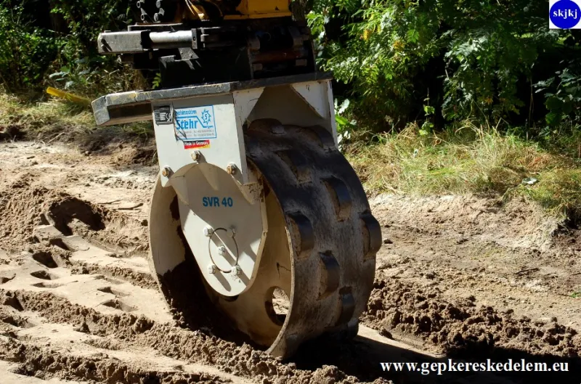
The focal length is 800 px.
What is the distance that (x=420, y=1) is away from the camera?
6.66 m

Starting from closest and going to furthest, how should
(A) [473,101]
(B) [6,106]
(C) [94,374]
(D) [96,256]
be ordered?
(C) [94,374] → (D) [96,256] → (A) [473,101] → (B) [6,106]

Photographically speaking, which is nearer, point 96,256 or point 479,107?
point 96,256

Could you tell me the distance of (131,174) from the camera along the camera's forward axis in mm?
7625

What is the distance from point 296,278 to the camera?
349 centimetres

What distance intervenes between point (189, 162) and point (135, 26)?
80 cm

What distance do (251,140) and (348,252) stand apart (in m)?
0.69

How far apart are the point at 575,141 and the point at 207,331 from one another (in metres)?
4.13

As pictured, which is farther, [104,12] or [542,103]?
[104,12]

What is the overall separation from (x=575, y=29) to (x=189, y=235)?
4478 mm

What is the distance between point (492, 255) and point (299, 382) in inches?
100

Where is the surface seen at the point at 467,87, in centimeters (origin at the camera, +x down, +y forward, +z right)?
(-91, 689, 153)

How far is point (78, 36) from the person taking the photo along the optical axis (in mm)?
10586

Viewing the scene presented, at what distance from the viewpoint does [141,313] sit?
4.63 metres

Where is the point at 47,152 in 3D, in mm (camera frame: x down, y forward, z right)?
(-413, 8383, -2560)

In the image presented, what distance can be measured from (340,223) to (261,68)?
0.80m

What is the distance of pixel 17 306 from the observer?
4.75m

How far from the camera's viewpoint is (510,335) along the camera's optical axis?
427cm

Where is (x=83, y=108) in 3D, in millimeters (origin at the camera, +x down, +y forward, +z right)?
(-1011, 9625, -2500)

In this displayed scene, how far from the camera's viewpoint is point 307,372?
11.8 ft

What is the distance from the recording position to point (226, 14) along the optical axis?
3.71 metres

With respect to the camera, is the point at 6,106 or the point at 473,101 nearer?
the point at 473,101

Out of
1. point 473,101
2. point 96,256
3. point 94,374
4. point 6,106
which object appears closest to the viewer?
point 94,374
